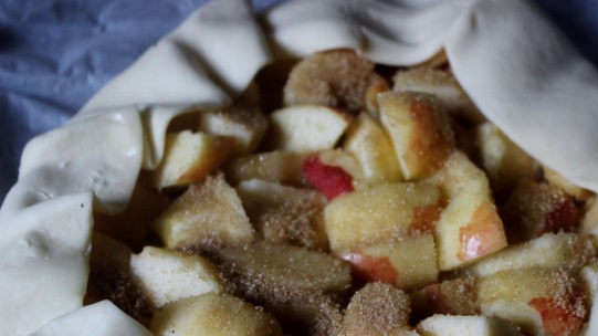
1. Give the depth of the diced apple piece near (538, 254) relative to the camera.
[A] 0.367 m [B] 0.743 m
A
